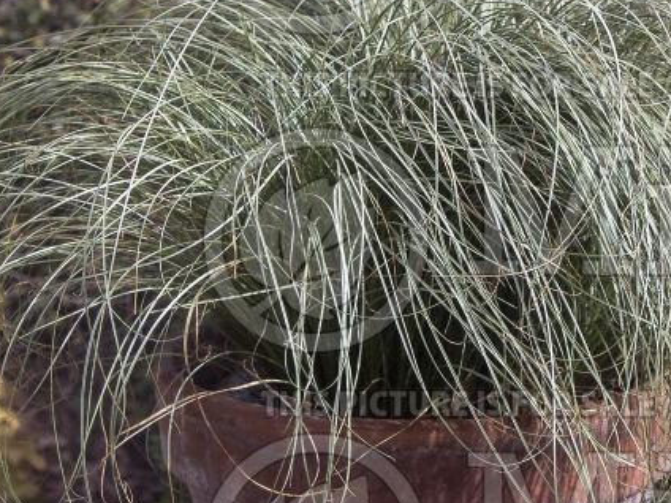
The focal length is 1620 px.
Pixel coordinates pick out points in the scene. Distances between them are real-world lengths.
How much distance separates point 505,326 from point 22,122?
2.28 ft

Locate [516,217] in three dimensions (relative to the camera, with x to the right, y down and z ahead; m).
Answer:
(0.18, -0.03, 1.60)

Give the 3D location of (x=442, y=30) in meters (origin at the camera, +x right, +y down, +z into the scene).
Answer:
(0.11, -0.23, 1.71)

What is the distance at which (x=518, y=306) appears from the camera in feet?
5.34

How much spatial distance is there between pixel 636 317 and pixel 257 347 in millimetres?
425

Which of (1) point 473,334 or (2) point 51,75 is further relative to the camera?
(2) point 51,75

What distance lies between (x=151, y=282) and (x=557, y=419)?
44 cm

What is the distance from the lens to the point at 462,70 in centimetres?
168

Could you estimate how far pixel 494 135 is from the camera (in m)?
1.59

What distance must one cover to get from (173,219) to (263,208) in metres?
0.14

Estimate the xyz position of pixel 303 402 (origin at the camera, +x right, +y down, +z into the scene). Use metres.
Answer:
(-0.03, 0.15, 1.61)

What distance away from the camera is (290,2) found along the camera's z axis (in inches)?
82.1

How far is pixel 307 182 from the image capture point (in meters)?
1.63

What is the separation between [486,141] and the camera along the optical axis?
1588 mm

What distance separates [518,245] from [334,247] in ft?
0.60

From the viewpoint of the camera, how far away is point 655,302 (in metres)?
1.57

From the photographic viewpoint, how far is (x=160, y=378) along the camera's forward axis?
5.92ft

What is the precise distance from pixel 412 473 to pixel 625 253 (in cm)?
31

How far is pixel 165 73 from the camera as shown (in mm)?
1827

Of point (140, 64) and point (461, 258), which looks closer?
point (461, 258)
